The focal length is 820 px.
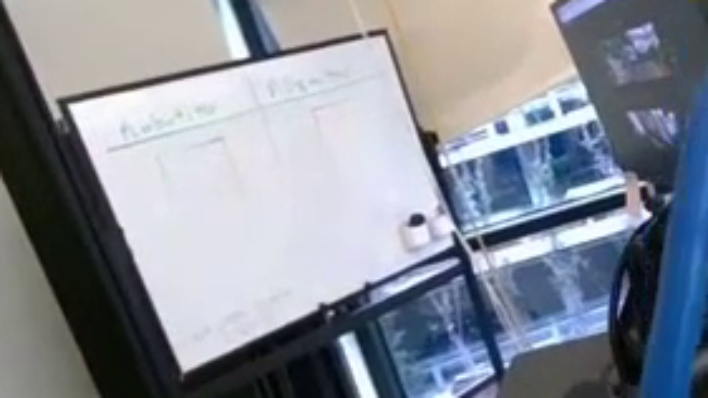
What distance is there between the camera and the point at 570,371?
126.1 centimetres

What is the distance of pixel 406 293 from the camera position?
3.17 meters

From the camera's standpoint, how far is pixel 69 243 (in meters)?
0.60

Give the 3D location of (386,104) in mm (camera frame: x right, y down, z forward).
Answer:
(144, -361, 3240)

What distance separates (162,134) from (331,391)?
1.12m

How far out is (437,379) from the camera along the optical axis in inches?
135.09

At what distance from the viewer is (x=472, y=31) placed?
3.35 metres

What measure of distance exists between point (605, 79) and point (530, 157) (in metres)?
2.14

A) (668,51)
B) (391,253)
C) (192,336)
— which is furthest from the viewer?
(391,253)

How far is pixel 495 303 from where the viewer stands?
3345 mm

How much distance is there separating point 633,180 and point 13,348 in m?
2.41

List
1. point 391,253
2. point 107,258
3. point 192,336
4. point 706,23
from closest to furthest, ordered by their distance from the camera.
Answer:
point 107,258, point 706,23, point 192,336, point 391,253

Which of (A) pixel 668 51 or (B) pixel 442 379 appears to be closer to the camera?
(A) pixel 668 51

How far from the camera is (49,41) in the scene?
318.0cm

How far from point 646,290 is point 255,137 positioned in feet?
8.43

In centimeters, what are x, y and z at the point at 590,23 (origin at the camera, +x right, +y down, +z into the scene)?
(35.4, -26.3, 119.6)

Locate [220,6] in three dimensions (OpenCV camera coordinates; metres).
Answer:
(-0.504, -0.768, 3.572)

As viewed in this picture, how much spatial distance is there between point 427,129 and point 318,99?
0.56 metres

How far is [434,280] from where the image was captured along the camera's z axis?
3.25m

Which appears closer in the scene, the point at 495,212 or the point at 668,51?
the point at 668,51

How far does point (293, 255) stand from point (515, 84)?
3.784ft

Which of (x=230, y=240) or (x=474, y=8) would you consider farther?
(x=474, y=8)

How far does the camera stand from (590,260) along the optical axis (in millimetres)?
3307
